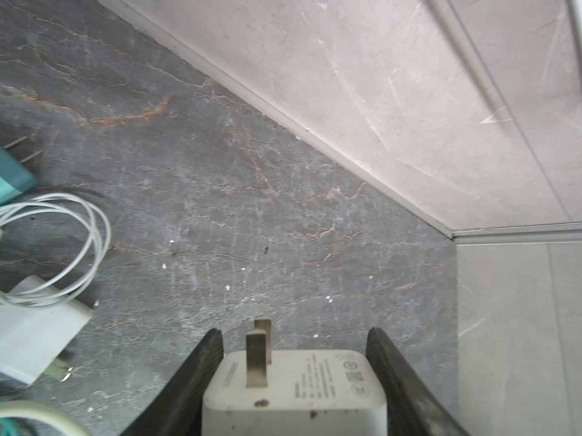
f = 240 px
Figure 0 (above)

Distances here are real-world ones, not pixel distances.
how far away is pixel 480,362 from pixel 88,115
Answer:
roughly 86.2 cm
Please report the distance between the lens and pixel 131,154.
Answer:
roughly 24.6 cm
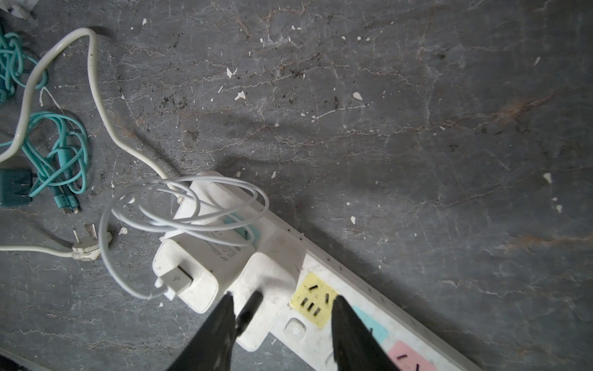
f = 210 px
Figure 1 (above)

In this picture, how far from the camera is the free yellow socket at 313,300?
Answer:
roughly 17.4 cm
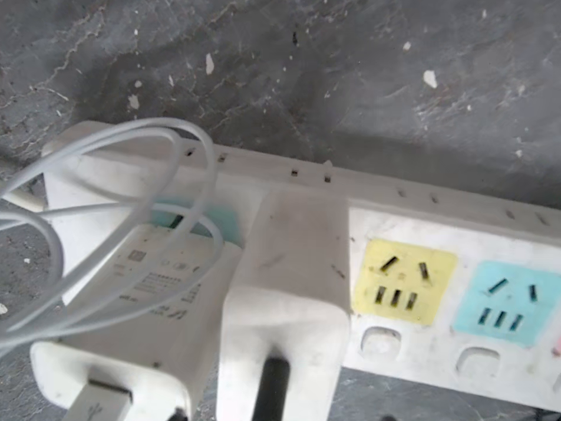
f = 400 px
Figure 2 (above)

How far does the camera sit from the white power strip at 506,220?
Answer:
roughly 14.7 cm
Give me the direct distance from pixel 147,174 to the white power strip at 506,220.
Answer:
roughly 13.6 cm
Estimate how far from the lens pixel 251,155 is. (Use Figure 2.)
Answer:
roughly 16.0 cm
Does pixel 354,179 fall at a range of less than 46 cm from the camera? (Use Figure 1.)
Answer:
yes
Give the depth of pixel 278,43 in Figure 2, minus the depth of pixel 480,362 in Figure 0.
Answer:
-45.1 cm
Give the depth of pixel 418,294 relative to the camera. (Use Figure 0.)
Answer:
roughly 53.3 cm
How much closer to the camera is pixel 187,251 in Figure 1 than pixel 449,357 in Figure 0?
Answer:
45.5 cm
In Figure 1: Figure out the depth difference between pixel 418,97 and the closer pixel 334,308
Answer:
roughly 8.9 cm
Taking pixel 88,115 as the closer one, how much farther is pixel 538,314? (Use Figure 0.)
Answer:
roughly 31.6 cm
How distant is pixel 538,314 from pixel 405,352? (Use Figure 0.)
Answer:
roughly 34.2 cm
